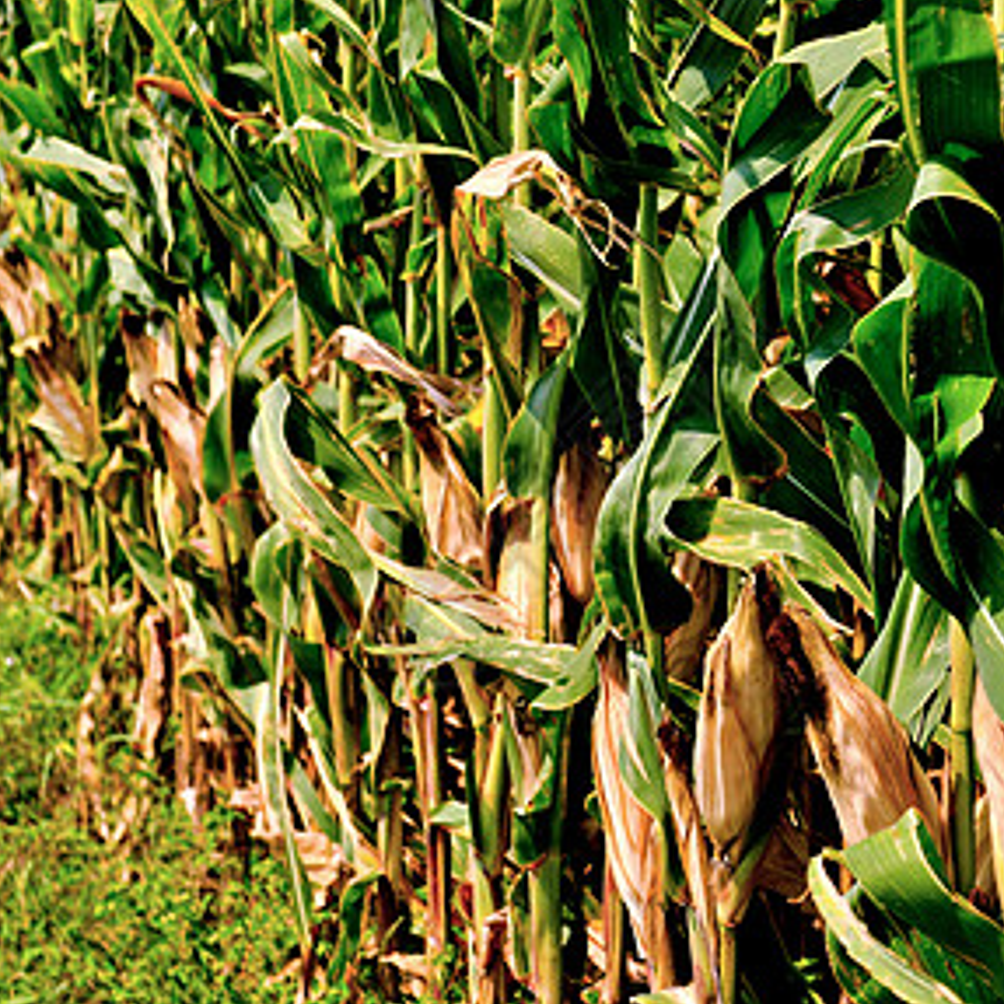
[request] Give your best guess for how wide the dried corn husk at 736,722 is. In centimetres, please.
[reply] 7
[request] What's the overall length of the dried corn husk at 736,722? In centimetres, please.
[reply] 24
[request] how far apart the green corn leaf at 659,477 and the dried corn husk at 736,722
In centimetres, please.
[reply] 23
